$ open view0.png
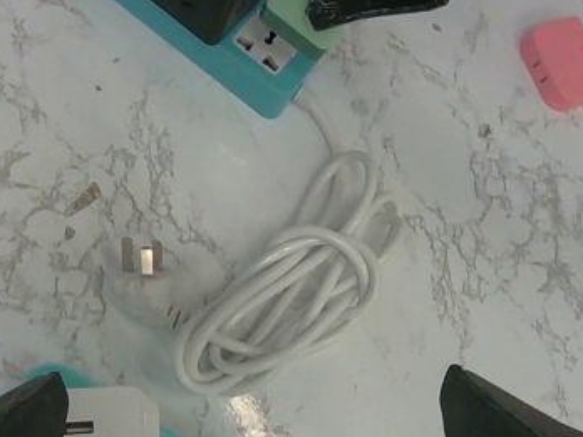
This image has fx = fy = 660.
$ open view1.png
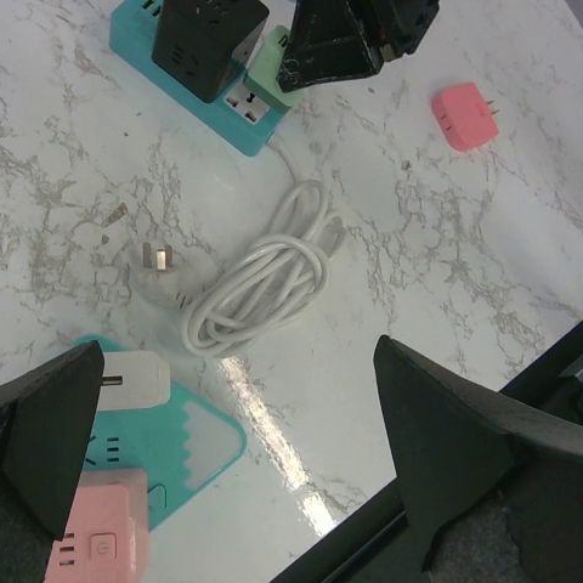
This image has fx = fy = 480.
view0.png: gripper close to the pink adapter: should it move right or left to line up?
Right
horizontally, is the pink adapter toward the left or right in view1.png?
Right
